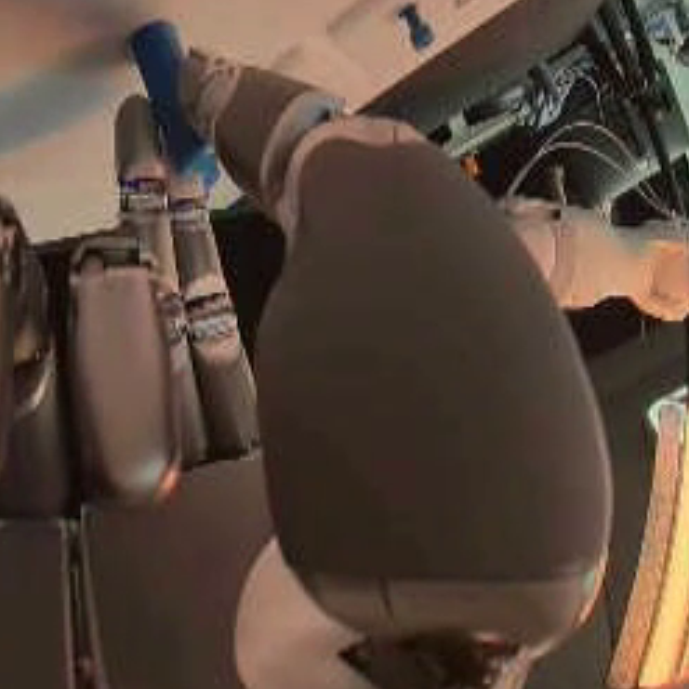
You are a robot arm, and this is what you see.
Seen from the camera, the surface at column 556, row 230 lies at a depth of 443 mm.
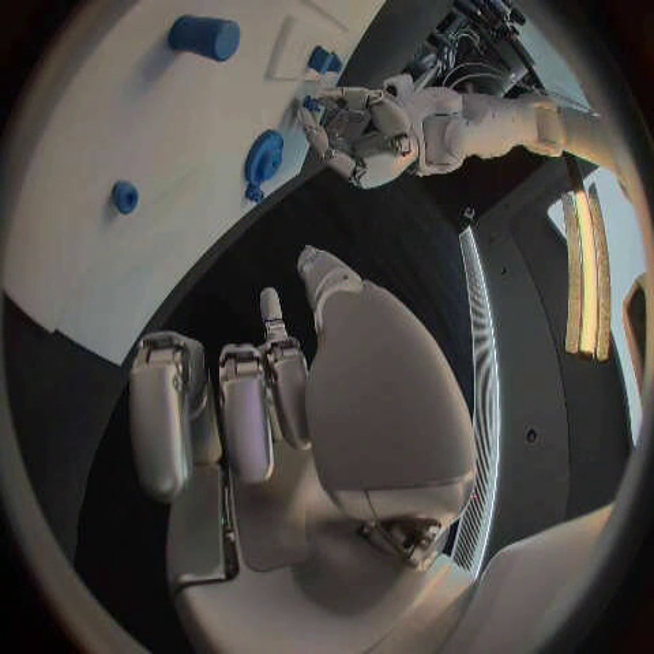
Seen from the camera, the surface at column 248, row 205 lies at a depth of 236 mm.
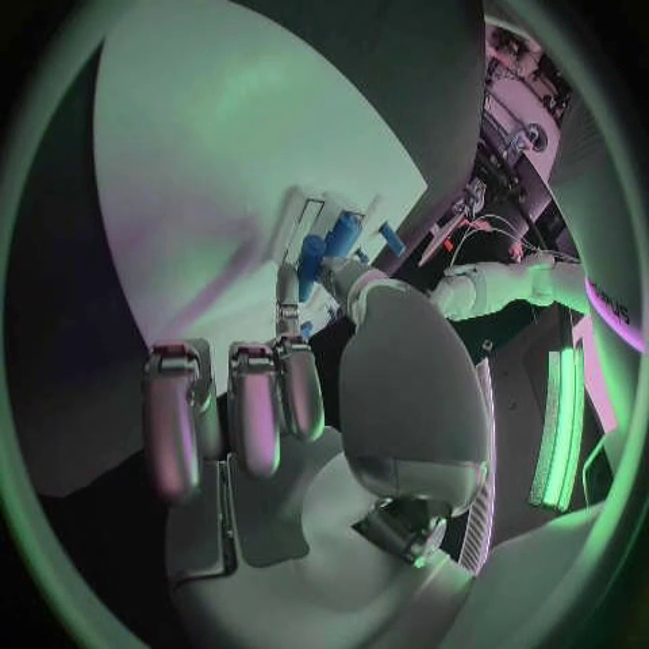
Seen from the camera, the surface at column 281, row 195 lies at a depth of 110 mm.
